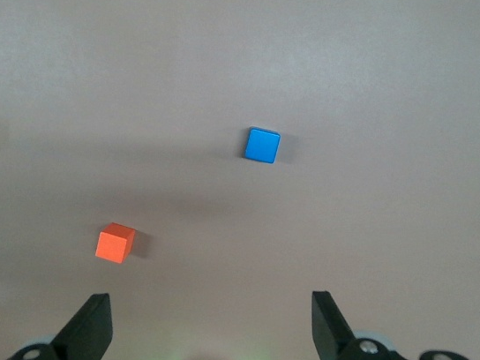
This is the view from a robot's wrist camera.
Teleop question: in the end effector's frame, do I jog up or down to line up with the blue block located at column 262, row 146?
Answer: Up
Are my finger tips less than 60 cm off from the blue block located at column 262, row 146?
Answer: Yes
